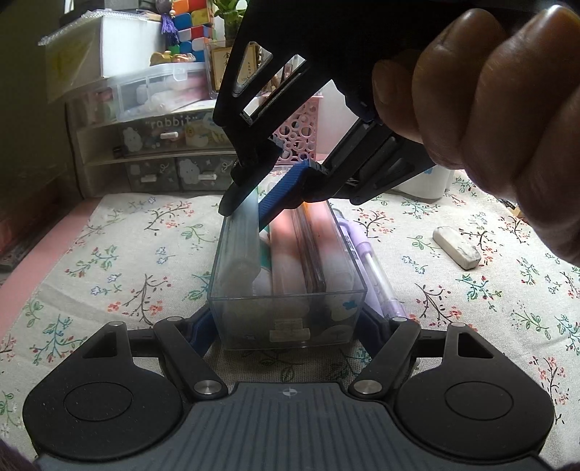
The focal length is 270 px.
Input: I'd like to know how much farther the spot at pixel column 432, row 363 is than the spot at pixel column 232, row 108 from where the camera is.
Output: 0.8 inches.
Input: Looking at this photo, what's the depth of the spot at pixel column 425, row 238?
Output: 9.0 inches.
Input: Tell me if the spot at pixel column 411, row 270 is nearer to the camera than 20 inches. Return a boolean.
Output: True
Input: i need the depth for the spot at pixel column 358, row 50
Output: 2.9 inches.
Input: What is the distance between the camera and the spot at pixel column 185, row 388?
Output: 2.3 inches.
